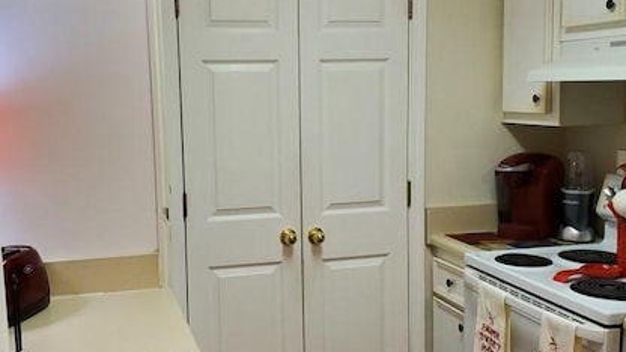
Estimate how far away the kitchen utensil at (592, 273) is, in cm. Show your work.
Edge pixels: (553, 275), (622, 270)
Physical size ≈ 22.6 cm
Size in the image = sqrt((622 - 553)^2 + (275 - 270)^2) = 69 px
Focal length ≈ 760 px
Depth = focal length * physical size / size in the image = 760 * 22.6 / 69 = 248.9 cm
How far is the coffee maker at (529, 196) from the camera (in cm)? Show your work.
Edge pixels: (528, 151), (528, 241)
Physical size ≈ 36.9 cm
Size in the image = 241 - 151 = 90 px
Depth = focal length * physical size / size in the image = 760 * 36.9 / 90 = 311.6 cm
